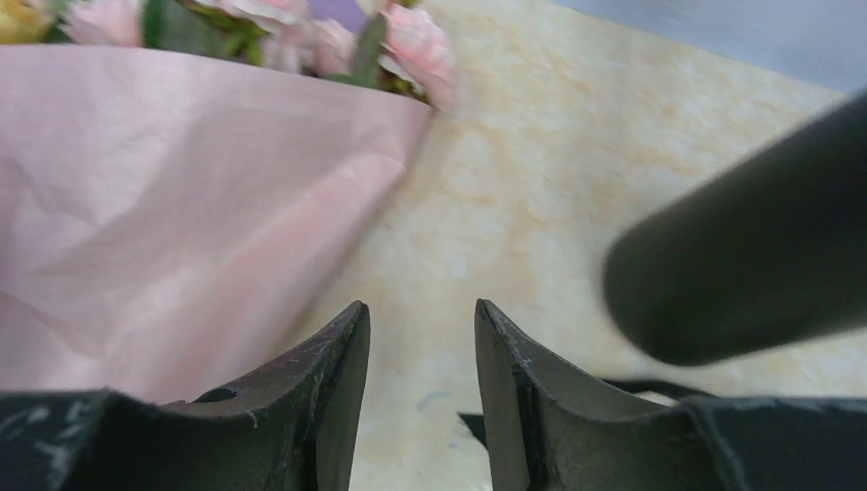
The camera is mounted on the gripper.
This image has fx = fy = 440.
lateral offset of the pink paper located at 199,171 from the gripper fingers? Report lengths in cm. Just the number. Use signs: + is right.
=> -10.6
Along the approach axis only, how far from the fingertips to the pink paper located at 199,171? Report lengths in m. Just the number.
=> 0.081
